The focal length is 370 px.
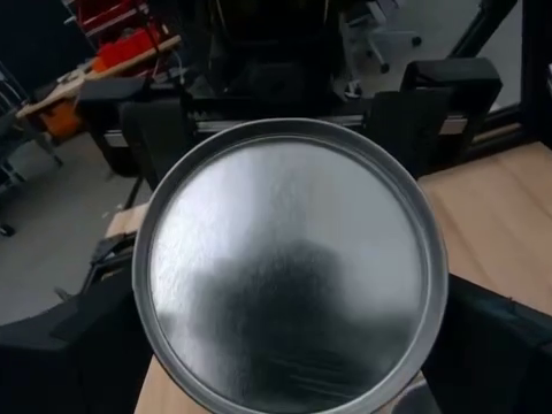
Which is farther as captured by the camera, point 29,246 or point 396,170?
point 29,246

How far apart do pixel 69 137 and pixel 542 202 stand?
16.308ft

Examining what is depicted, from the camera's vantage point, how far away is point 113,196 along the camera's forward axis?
2.897 meters

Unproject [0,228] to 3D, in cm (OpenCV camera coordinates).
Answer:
(-237.7, 18.3, 304.3)

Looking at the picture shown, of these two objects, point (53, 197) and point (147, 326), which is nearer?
point (147, 326)

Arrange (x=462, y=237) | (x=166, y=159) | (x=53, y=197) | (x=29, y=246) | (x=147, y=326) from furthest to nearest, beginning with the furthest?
(x=53, y=197) → (x=29, y=246) → (x=462, y=237) → (x=166, y=159) → (x=147, y=326)

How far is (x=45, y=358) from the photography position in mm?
47

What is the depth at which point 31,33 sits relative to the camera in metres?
3.623

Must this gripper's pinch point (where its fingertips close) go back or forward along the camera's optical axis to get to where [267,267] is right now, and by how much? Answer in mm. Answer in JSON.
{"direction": "back", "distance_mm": 27}

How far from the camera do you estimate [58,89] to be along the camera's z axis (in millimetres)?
2889

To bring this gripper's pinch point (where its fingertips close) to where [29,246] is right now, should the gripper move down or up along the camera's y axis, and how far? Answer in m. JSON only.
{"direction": "down", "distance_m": 0.290}

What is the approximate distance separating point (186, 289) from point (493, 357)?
6.3 centimetres

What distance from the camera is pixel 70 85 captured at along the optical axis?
277.7 centimetres

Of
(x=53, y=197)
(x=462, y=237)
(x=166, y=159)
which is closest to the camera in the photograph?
(x=166, y=159)

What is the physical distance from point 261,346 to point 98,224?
2890 millimetres

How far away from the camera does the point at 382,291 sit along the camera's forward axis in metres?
0.081

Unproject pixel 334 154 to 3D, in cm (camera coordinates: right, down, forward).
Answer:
(1.4, -1.3, 9.2)

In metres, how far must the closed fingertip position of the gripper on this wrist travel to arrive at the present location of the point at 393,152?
0.079

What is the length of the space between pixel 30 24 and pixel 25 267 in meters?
2.587

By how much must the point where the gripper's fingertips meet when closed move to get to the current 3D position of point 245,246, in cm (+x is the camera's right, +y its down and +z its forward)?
(-1.0, -1.1, -2.5)

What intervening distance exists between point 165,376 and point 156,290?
426 mm

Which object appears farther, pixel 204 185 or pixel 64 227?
pixel 64 227

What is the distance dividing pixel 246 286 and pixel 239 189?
0.023 metres

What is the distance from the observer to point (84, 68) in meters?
2.952

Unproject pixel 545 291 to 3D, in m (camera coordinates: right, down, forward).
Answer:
(0.260, 0.082, 0.373)

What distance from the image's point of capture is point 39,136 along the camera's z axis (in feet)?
12.228

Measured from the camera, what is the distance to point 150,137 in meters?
0.152
